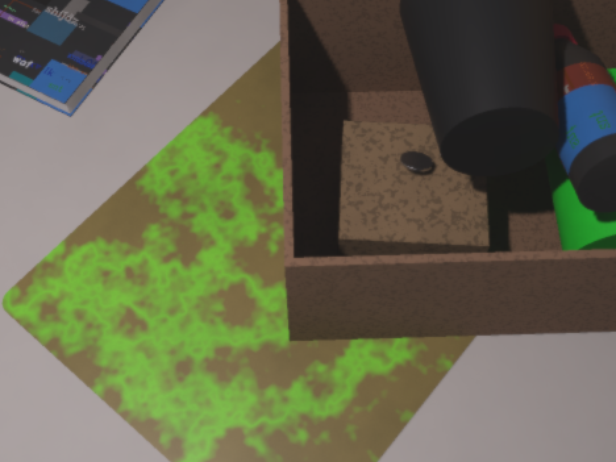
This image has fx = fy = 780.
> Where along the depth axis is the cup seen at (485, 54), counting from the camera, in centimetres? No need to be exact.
41 cm
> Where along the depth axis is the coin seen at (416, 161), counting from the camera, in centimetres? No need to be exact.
49 cm
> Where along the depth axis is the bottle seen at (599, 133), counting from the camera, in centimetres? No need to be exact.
41 cm
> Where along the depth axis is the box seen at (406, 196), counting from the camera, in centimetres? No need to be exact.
49 cm
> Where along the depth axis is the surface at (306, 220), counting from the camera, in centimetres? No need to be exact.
54 cm
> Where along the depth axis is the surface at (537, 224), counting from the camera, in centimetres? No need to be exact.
54 cm
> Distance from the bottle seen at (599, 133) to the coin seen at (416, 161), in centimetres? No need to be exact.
12 cm
